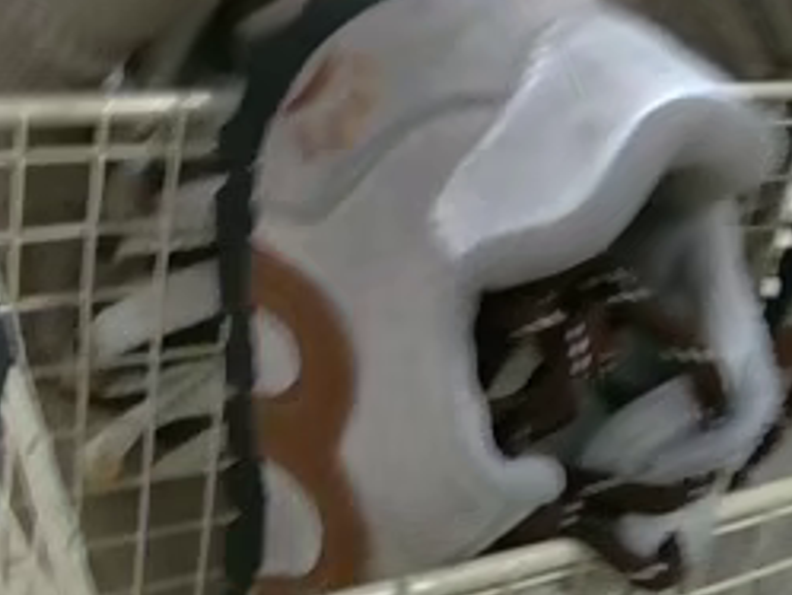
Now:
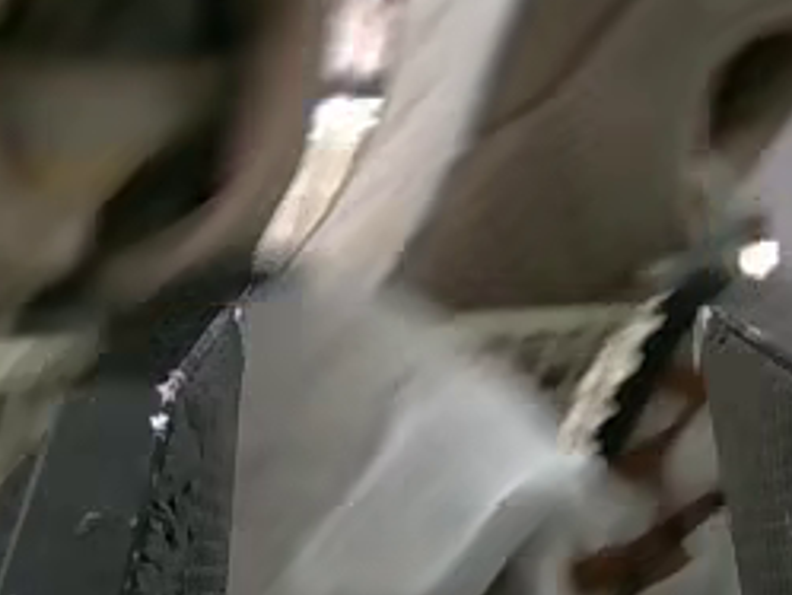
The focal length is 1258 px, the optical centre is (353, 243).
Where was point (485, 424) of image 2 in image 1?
[631, 51]
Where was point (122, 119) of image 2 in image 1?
out of view
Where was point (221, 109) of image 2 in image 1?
out of view
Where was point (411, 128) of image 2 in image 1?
out of view
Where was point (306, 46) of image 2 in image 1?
out of view
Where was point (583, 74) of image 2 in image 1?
out of view
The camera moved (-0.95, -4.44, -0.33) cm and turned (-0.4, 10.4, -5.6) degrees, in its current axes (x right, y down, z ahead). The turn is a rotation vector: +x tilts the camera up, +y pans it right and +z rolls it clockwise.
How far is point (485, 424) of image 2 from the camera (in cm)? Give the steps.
Match in image 1: (631, 51)
Lens distortion: small
Without the rotation = (631, 51) rotated by (0.4, -10.4, 5.6) degrees = (416, 63)
Shift in y = 63 − 424 = -361 px
Pixels from centre = 63 − 243 = -180 px
Depth = (focal length × move down − pixels from centre × move ahead) / shift = (1258 × (-4.44) − (-180) × (-0.33)) / (-361) = (-5585.52 − 59.4) / (-361) = -5644.92 / (-361) = 15.6 cm
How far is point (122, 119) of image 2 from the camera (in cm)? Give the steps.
Match in image 1: out of view, so can't triangulate
Depth ≈ 18.9 cm
